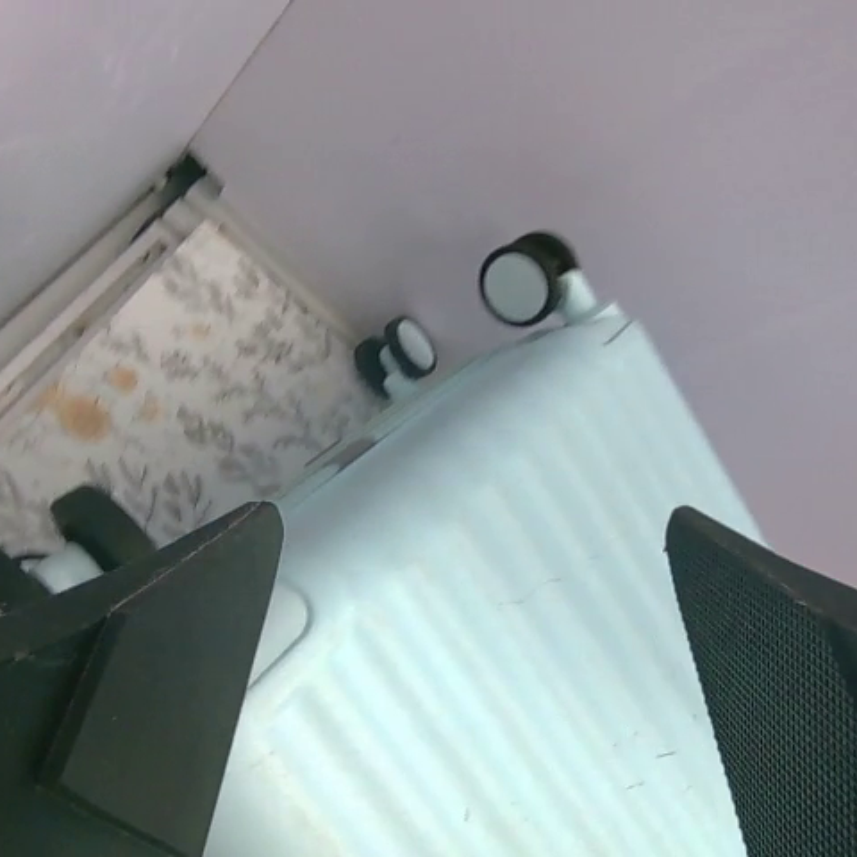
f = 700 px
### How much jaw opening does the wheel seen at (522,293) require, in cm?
6.7 cm

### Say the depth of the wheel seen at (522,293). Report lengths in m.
0.457 m

